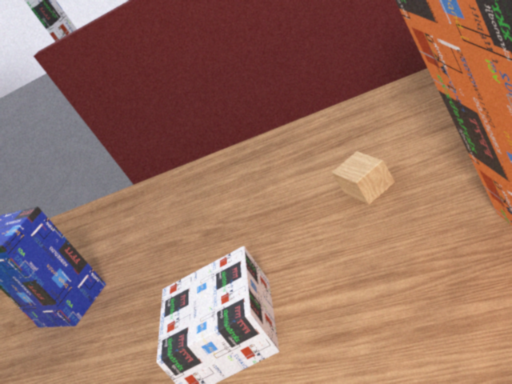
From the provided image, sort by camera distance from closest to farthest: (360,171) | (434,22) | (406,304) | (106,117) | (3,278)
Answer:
(434,22)
(406,304)
(360,171)
(3,278)
(106,117)

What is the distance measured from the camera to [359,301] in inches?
22.17

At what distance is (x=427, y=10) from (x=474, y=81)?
0.052 metres

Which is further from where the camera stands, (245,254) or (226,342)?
(245,254)

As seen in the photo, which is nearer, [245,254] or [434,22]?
[434,22]

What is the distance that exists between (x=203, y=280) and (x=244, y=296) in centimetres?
6.6

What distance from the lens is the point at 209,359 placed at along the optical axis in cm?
56.5

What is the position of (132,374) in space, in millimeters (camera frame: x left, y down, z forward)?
(118, 175, 653)

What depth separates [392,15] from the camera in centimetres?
103.6

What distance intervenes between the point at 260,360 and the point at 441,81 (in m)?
0.267

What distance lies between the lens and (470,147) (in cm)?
51.2

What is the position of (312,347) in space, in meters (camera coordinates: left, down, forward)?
(-0.045, 0.125, 0.550)

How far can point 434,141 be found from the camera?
69.2cm

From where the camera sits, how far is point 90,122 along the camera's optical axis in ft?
4.218

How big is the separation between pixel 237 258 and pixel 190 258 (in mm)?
161

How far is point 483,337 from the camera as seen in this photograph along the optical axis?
46.7 centimetres

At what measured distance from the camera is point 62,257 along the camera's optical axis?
787 mm

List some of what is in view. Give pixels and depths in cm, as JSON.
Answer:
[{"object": "block", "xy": [363, 177], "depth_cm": 65.3}]
